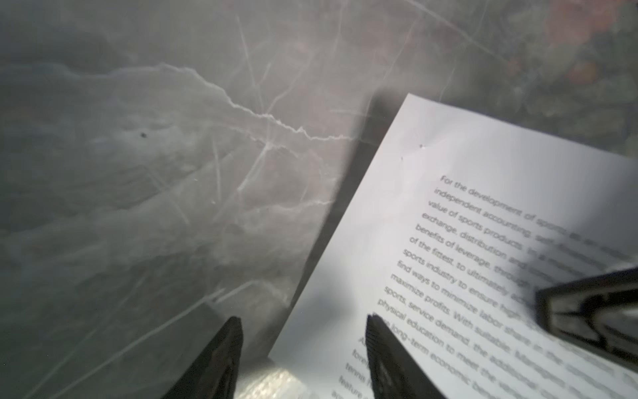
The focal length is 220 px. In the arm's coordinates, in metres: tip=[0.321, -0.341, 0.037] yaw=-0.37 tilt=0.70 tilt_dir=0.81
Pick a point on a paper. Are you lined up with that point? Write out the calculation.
Paper: pixel (490, 211)
Spot straight below the gripper: (295, 311)
Gap right in the picture ≈ 0.080 m
Gap up in the picture ≈ 0.046 m
Picture right, in the arm's axes = (cos(yaw), sin(yaw)) = (cos(-0.37), sin(-0.37)) = (0.932, -0.362)
Picture up, in the arm's axes = (-sin(yaw), cos(yaw)) = (0.362, 0.932)
Move = gap right * picture right + gap up * picture up = 0.080 * (0.932, -0.362) + 0.046 * (0.362, 0.932) = (0.091, 0.014) m
Target = tip + move = (0.321, -0.341) + (0.091, 0.014) = (0.412, -0.327) m
Distance to move = sqrt(0.091^2 + 0.014^2) = 0.092 m
Lined up (within 0.02 m)? 0.092 >= 0.02, so no
